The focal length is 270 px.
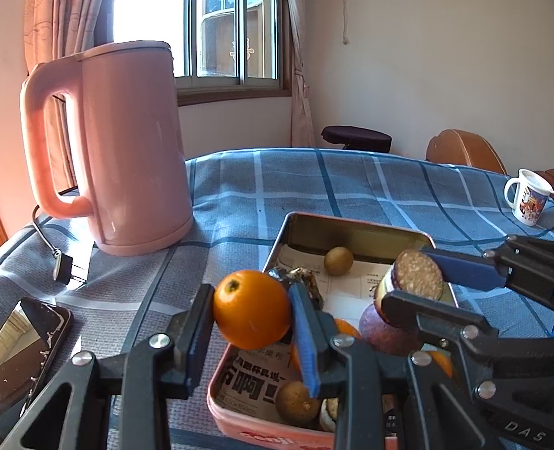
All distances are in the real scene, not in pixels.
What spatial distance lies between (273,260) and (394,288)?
0.363ft

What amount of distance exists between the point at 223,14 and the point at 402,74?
1.633 m

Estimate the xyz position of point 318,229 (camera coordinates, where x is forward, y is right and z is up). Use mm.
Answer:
(261, 41, -5)

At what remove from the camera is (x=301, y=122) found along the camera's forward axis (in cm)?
229.0

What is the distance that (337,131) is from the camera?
2.026 meters

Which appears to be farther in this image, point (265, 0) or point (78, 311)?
point (265, 0)

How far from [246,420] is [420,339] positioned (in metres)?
0.083

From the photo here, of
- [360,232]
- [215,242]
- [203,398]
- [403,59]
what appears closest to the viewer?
[203,398]

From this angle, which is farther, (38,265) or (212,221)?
(212,221)

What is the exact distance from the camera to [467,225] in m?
0.354

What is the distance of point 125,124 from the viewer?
0.208 meters

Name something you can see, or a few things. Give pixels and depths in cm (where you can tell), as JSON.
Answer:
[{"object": "woven checked cloth", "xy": [345, 184], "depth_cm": 39.2}, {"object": "orange", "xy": [250, 308], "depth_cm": 9.7}, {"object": "phone", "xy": [14, 360]}, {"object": "kettle", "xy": [121, 145], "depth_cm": 21.4}, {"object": "tin tray", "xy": [350, 231], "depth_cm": 25.3}, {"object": "mug", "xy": [528, 203]}]

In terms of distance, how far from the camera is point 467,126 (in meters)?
1.858

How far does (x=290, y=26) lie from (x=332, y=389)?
8.265 ft

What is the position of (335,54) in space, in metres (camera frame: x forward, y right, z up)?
(2.105, 0.604, 1.626)

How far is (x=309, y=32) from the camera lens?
207.7 centimetres

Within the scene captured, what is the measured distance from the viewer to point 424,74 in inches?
72.25

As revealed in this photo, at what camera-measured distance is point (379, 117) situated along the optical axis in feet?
7.307
